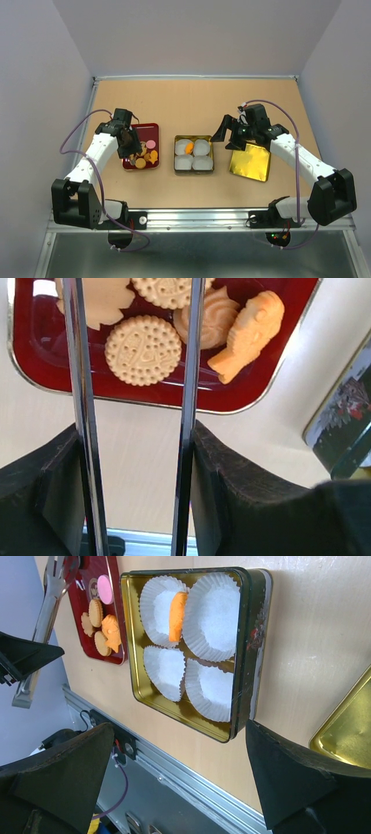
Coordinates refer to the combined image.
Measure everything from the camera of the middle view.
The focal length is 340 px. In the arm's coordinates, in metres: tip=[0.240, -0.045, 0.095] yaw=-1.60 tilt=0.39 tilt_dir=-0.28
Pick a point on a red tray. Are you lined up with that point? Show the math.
Red tray: pixel (37, 347)
Where the gripper would land: (131, 356)
Offset right in the image ≈ -0.057 m
Offset up in the image ≈ 0.006 m
Image right, in the arm's axes = (cos(yaw), sin(yaw)) = (cos(-1.60), sin(-1.60)) = (-0.029, -1.000)
Image up, in the arm's axes = (-sin(yaw), cos(yaw)) = (1.000, -0.029)
Move = offset right × image right + offset up × image up = -0.057 × (-0.029, -1.000) + 0.006 × (1.000, -0.029) = (0.008, 0.057) m
Target = tip + move = (0.240, -0.045) + (0.008, 0.057) = (0.248, 0.012) m
Length of the move = √(0.008² + 0.057²) = 0.058 m
Lined up (within 0.02 m)? 0.058 ≥ 0.02, so no
